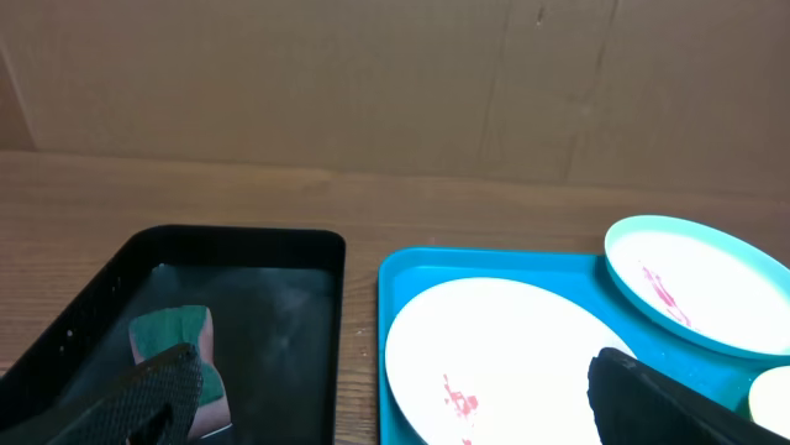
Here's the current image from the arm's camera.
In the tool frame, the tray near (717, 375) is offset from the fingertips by 0.254 m right, 0.174 m down and 0.159 m forward.
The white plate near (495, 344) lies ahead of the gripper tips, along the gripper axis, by 0.174 m.
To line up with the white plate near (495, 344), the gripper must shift right.
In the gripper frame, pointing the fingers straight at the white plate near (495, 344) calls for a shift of 0.079 m right and 0.155 m down.
